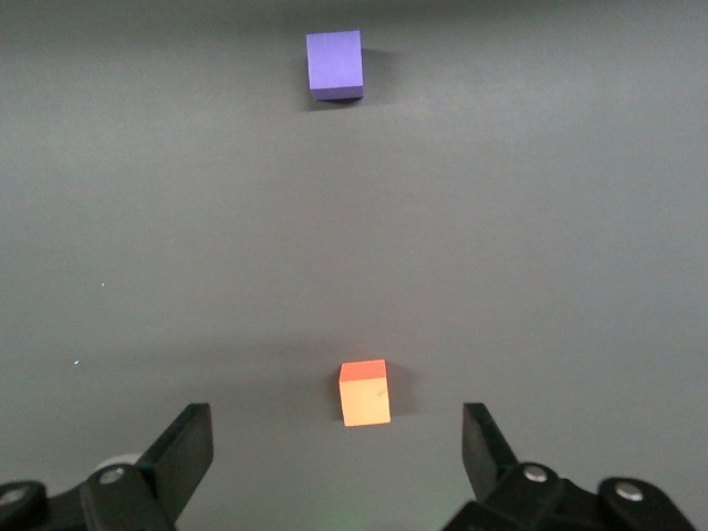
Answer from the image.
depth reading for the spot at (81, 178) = 22.3 inches
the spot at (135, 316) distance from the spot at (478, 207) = 19.4 inches
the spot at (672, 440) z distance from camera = 23.7 inches
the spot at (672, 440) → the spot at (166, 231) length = 30.1 inches
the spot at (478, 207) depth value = 21.9 inches
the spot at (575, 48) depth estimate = 20.5 inches
